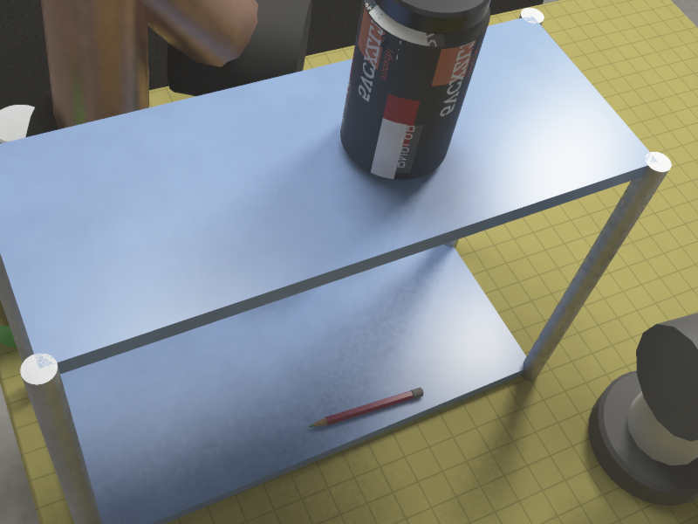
<question>Tell me the distance from the viewpoint to the pencil located at x=369, y=407. (in centimetres) Roughly is fine.</question>
<answer>83 centimetres</answer>
<question>What is the true 3D distance from the pencil located at x=369, y=407 to the point at x=221, y=490, in centimetres? Roughly is fine.</question>
<answer>16 centimetres</answer>
<question>The point at x=229, y=390 further away than the point at x=294, y=280?</question>
<answer>Yes</answer>
<question>Along the optical axis, what's the offset from the point at x=64, y=181 to the point at x=383, y=267, in centimetres? Roughly is fine.</question>
<answer>38 centimetres</answer>
<question>Looking at this photo, is the point at x=221, y=490 or the point at x=261, y=297 farther from where the picture was taken?</question>
<answer>The point at x=221, y=490</answer>
<question>How far from the camera would you say the point at x=158, y=205 is, in centimetres? Roughly is fine.</question>
<answer>56 centimetres</answer>
